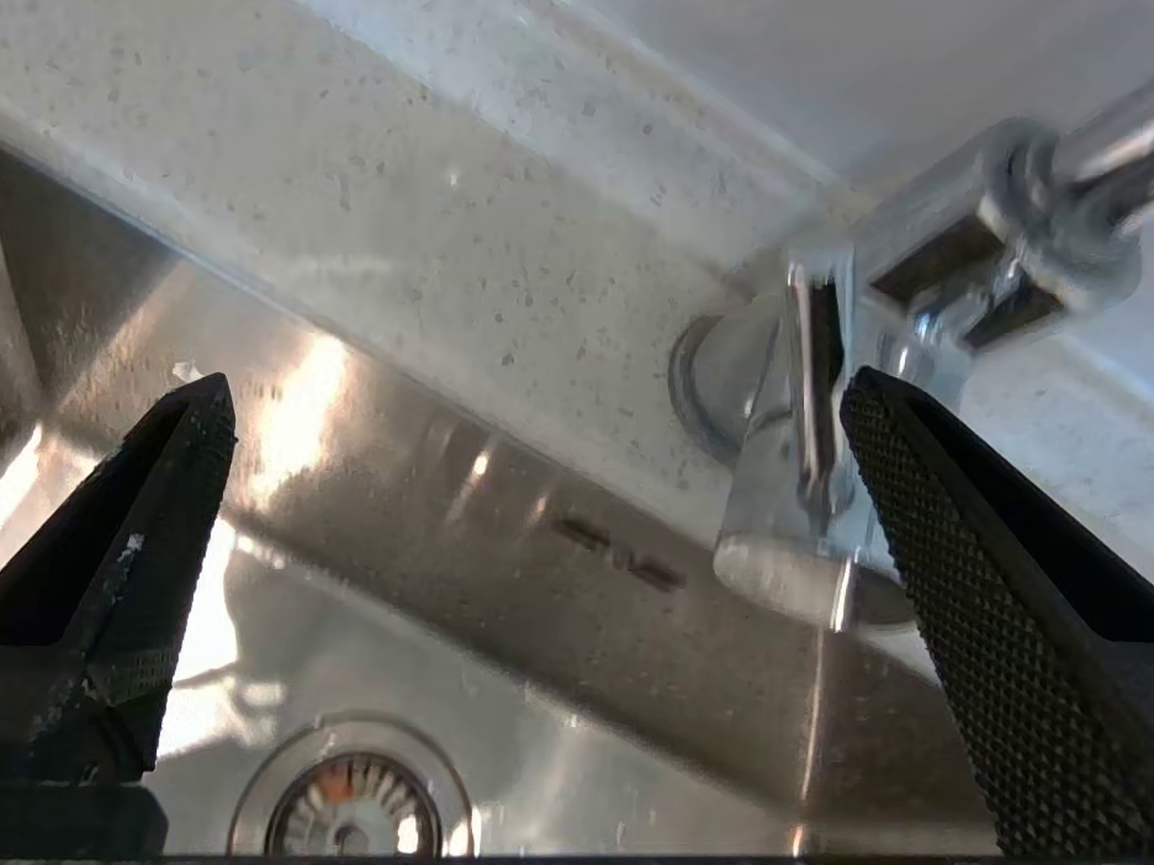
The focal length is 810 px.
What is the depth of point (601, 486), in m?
0.245
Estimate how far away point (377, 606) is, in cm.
39.2
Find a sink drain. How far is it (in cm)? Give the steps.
Position in the image: (354, 792)
Edge pixels: (249, 786), (463, 788)
Size in the image = sqrt((463 - 249)^2 + (788 - 786)^2) = 214 px
Actual size: about 9.8 cm
Distance from the camera = focal length * actual size / size in the image = 810 * 9.8 / 214 = 37.1 cm
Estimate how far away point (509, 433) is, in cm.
23.8
